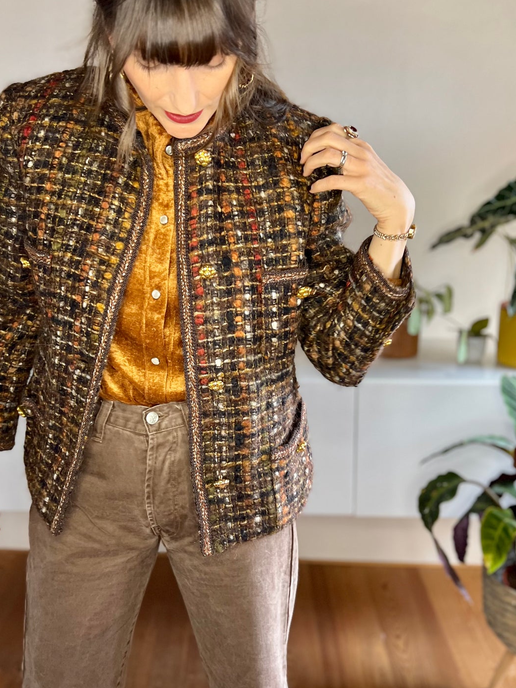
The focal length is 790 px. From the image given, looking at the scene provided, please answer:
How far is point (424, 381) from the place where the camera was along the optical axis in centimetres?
222

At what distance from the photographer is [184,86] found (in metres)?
0.92

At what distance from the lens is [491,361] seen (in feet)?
7.83

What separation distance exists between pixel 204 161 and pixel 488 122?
1.52 metres

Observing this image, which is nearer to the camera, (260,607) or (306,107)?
(260,607)

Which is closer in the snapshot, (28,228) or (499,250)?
(28,228)

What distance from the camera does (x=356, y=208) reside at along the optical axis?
7.81 ft

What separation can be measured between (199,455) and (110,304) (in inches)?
9.4

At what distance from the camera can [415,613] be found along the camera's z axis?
240 centimetres

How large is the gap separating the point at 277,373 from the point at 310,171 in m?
0.28

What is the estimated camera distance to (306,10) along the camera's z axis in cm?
226

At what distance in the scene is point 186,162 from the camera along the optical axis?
1059mm

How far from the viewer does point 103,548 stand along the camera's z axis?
1110mm

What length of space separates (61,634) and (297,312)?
0.56 m

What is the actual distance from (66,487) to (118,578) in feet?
0.50

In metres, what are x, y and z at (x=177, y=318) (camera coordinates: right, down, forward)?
(-0.11, -0.03, 1.07)

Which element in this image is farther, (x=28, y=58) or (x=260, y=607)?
(x=28, y=58)

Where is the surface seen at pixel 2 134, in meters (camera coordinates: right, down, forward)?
(-0.35, -0.28, 1.06)

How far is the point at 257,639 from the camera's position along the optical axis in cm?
112

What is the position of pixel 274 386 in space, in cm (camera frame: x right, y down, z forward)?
(2, 6, 111)

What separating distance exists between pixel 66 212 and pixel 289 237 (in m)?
0.30
